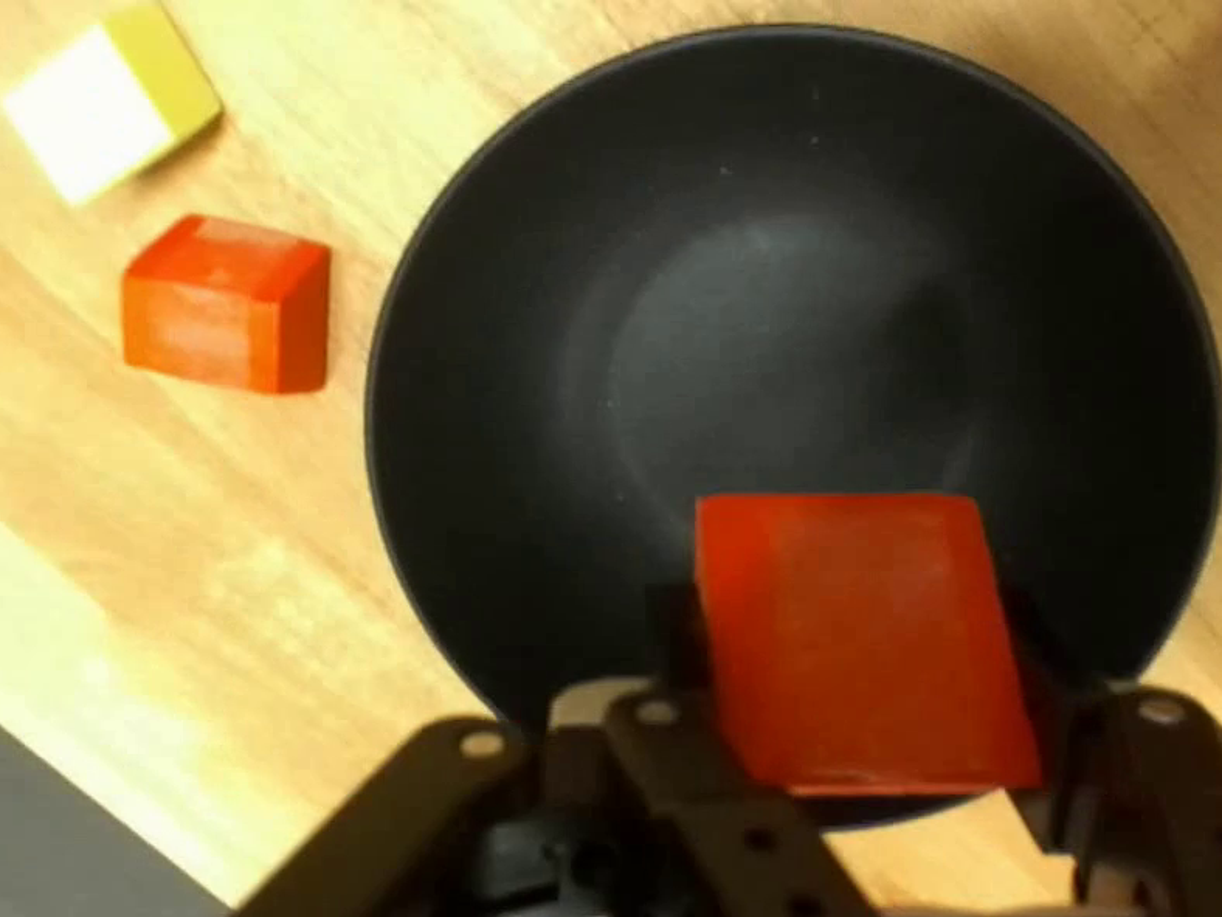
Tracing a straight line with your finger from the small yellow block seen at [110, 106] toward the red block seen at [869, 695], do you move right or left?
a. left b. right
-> b
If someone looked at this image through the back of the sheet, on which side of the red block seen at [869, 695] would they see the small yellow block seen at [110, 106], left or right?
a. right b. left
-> a
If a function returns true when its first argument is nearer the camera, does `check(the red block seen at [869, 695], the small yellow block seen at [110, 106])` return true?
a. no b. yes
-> b
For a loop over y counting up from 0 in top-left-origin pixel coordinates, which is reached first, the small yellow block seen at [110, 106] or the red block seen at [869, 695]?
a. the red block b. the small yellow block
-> b
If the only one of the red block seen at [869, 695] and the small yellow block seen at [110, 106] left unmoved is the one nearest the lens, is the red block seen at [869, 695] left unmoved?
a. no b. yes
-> b
